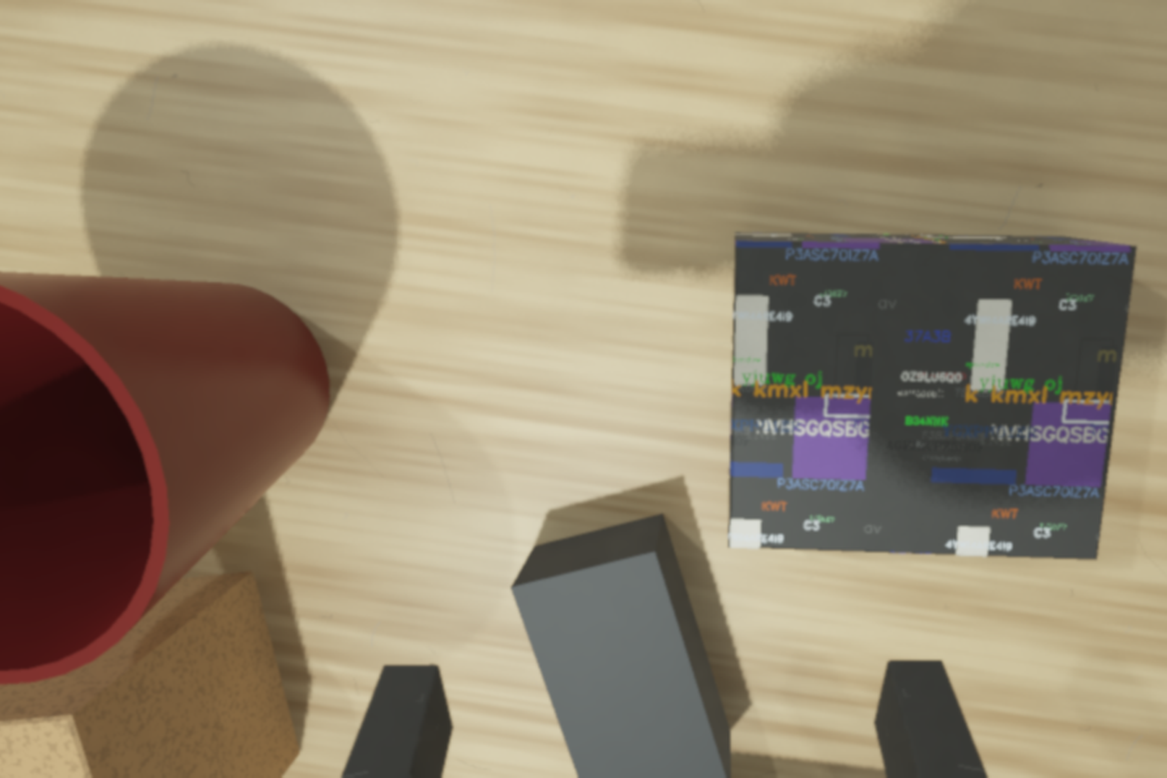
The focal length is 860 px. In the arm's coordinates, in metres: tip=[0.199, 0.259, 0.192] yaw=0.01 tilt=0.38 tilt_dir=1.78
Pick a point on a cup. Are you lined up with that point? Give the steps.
Cup: at (80, 461)
Spot straight below the gripper: (695, 455)
Error right in the image ≈ -0.164 m
Error up in the image ≈ 0.006 m
Image right, in the arm's axes = (cos(yaw), sin(yaw)) = (cos(0.01), sin(0.01)) = (1.000, 0.010)
Image up, in the arm's axes = (-sin(yaw), cos(yaw)) = (-0.010, 1.000)
Move = error right × image right + error up × image up = -0.164 × (1.000, 0.010) + 0.006 × (-0.010, 1.000) = (-0.164, 0.004) m
Goal = tip + move = (0.199, 0.259) + (-0.164, 0.004) = (0.035, 0.263) m
Distance to move = √((-0.164)² + 0.004²) = 0.164 m
Lined up (within 0.02 m)? 0.164 ≥ 0.02, so no
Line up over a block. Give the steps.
Block: at (623, 655)
Spot straight below the gripper: (695, 455)
Error right in the image ≈ -0.019 m
Error up in the image ≈ -0.049 m
Image right, in the arm's axes = (cos(yaw), sin(yaw)) = (cos(0.01), sin(0.01)) = (1.000, 0.010)
Image up, in the arm's axes = (-sin(yaw), cos(yaw)) = (-0.010, 1.000)
Move = error right × image right + error up × image up = -0.019 × (1.000, 0.010) + (-0.049) × (-0.010, 1.000) = (-0.019, -0.049) m
Goal = tip + move = (0.199, 0.259) + (-0.019, -0.049) = (0.180, 0.210) m
Distance to move = √((-0.019)² + (-0.049)²) = 0.053 m
Lined up before moving (within 0.02 m)? 0.053 ≥ 0.02, so no
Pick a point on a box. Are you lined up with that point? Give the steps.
Box: at (924, 393)
Spot straight below the gripper: (695, 455)
Error right in the image ≈ 0.054 m
Error up in the image ≈ 0.030 m
Image right, in the arm's axes = (cos(yaw), sin(yaw)) = (cos(0.01), sin(0.01)) = (1.000, 0.010)
Image up, in the arm's axes = (-sin(yaw), cos(yaw)) = (-0.010, 1.000)
Move = error right × image right + error up × image up = 0.054 × (1.000, 0.010) + 0.030 × (-0.010, 1.000) = (0.054, 0.031) m
Goal = tip + move = (0.199, 0.259) + (0.054, 0.031) = (0.253, 0.290) m
Distance to move = √(0.054² + 0.031²) = 0.062 m
Lined up (within 0.02 m)? 0.062 ≥ 0.02, so no
